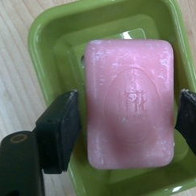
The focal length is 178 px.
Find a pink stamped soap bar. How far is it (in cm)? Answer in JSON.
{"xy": [130, 101], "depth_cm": 8.2}
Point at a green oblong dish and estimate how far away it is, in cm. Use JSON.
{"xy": [44, 37], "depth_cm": 10.1}
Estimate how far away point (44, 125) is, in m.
0.062
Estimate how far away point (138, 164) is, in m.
0.087
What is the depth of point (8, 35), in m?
0.130
